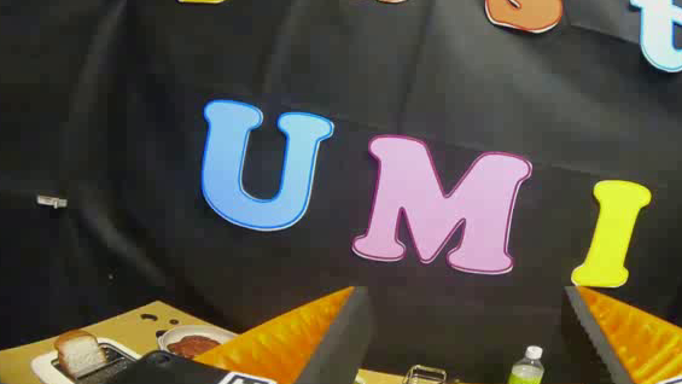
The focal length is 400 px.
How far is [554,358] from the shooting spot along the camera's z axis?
0.78 metres

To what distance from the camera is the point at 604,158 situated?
0.72 metres

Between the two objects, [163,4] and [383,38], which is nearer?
[383,38]

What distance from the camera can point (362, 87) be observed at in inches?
32.73

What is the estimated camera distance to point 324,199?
2.837 ft

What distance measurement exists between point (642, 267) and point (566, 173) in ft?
1.12

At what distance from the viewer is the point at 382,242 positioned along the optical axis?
0.84 metres

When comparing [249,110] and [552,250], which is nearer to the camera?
[552,250]

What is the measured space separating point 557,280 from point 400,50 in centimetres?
68.8

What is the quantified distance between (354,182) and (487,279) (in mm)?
371

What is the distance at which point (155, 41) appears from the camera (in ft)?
3.15

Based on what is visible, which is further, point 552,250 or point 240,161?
point 240,161

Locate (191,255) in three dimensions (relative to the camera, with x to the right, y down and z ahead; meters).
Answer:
(-0.400, 0.193, 0.973)

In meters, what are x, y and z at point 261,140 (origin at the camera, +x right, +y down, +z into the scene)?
(-0.186, -0.126, 0.890)

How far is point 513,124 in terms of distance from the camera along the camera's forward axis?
0.76 meters

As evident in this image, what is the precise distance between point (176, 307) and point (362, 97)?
2.736 feet

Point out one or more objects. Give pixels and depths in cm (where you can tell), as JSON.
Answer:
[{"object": "green bottle", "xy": [522, 383], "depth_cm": 59.9}, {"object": "bread slice", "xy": [79, 350]}]

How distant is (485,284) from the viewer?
0.80 metres
